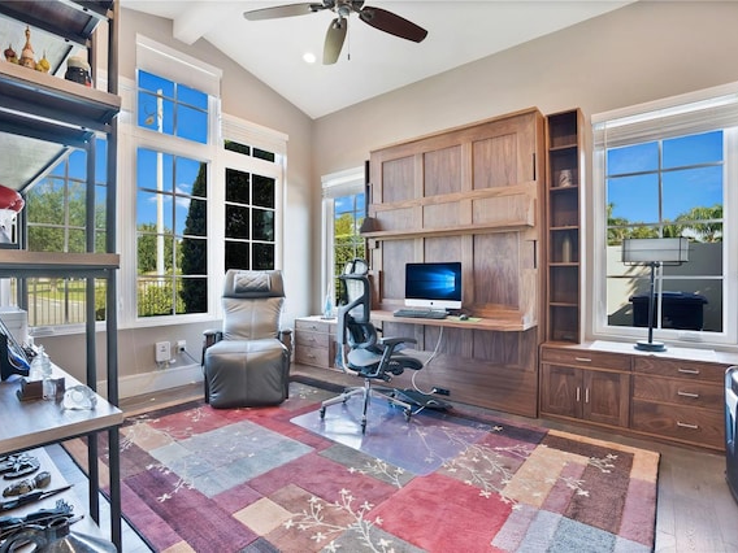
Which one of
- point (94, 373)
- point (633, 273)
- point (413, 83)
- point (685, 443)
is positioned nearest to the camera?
point (94, 373)

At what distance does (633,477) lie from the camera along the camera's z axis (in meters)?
2.27

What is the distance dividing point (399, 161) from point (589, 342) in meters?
2.43

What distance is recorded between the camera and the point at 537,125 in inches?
129

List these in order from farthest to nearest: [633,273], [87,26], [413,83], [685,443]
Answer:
[413,83] → [633,273] → [685,443] → [87,26]

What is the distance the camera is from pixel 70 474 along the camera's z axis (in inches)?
85.5

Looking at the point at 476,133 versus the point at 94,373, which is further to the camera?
the point at 476,133

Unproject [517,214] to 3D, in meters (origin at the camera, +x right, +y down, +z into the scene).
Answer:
(1.24, -0.51, 3.31)

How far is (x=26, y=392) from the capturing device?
1.03 meters

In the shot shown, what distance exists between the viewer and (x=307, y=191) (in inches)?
210

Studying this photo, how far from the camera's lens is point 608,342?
3.31 meters

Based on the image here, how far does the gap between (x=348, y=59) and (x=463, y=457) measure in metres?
3.65

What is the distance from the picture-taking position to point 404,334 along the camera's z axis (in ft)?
13.3

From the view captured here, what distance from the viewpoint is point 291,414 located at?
126 inches

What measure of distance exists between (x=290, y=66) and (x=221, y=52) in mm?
753

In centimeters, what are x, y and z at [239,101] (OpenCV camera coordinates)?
(-148, -200, 450)

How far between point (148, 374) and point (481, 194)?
3520 millimetres

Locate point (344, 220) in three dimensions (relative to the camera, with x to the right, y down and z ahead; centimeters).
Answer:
(-32, -75, 523)

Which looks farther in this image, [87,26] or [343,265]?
[343,265]

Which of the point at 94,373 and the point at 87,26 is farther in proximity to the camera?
the point at 94,373

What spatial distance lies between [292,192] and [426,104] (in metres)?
1.98

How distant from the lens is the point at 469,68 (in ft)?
13.0

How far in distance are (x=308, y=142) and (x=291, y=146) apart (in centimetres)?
34
